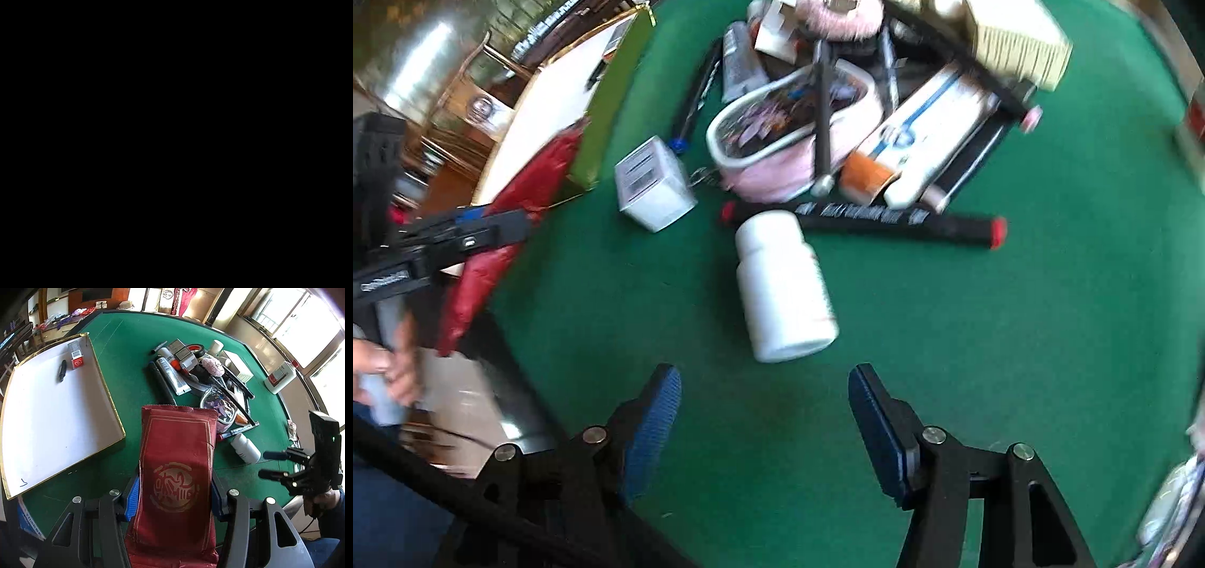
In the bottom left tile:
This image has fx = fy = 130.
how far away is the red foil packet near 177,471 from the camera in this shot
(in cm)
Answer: The camera is 9.4cm from the red foil packet near 177,471.
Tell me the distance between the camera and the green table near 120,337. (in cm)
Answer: Roughly 28.9cm.
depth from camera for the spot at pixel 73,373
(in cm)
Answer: Somewhere near 19.6cm.
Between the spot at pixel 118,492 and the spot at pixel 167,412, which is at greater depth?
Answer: Looks like the spot at pixel 167,412.
